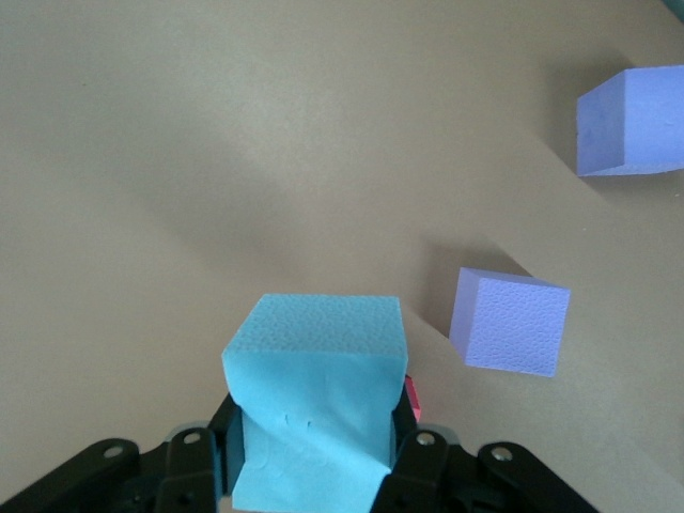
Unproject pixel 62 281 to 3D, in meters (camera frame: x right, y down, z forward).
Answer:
(-0.241, 0.017, 0.350)

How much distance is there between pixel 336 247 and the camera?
0.335 meters

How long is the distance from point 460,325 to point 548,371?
2.57 inches

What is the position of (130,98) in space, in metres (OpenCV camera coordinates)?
(-0.173, -0.131, 0.332)

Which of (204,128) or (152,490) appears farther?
(204,128)

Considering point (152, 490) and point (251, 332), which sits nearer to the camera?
point (152, 490)

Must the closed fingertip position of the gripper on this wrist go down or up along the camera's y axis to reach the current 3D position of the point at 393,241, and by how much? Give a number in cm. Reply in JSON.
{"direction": "up", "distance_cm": 7.8}

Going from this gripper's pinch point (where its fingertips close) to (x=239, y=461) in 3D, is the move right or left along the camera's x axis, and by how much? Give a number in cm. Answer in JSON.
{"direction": "left", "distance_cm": 2.6}

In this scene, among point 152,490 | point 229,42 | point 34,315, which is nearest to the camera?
point 152,490

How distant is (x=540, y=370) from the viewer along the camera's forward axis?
0.274 m

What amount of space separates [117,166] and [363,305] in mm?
275

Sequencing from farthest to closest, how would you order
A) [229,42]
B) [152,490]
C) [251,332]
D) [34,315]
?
[34,315] > [229,42] > [251,332] > [152,490]

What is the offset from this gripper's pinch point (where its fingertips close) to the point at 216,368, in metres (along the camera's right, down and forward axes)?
(-0.099, 0.028, 0.185)

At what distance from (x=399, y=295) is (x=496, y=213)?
0.100m

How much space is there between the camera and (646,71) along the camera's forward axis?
9.99 inches

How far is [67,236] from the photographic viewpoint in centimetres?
34.6

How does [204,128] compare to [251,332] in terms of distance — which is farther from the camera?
[204,128]

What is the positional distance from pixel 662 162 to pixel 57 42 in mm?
452

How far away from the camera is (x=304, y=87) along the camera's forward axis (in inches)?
12.76

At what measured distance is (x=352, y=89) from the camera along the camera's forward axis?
322mm

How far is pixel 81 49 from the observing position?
33.0cm

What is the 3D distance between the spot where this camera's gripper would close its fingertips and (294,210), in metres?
0.201

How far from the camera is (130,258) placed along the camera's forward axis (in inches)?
13.56

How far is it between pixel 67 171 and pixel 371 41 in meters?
0.269

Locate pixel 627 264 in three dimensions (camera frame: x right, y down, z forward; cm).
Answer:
(22.3, 0.3, 32.4)

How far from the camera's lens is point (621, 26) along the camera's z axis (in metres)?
0.309

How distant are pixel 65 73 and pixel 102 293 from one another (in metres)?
0.182
